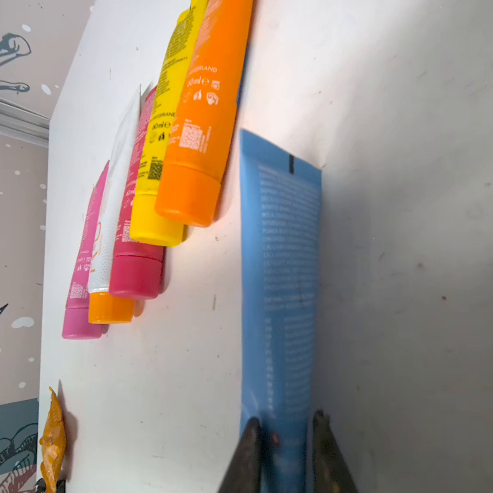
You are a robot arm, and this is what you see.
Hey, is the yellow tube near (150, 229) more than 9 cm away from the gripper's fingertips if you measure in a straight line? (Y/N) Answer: Y.
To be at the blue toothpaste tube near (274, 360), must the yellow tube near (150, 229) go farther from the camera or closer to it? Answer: closer
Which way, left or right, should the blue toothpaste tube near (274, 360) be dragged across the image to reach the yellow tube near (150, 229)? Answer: left
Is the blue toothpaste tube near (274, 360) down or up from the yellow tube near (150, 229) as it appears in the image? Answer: down
